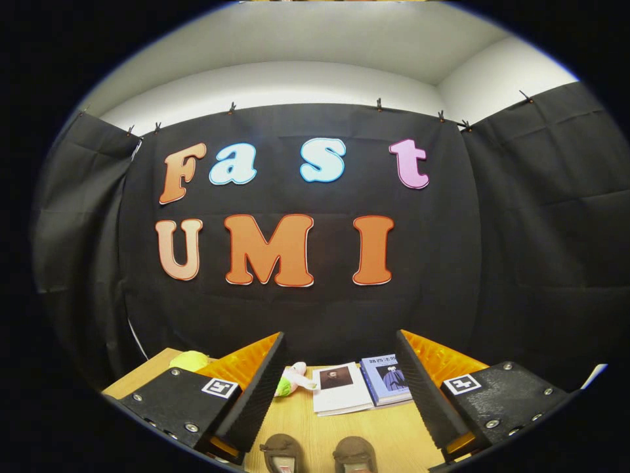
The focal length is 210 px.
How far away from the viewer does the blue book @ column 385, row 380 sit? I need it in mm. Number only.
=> 445
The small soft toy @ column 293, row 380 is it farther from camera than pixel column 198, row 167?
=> No
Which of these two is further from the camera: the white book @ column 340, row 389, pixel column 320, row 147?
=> pixel column 320, row 147
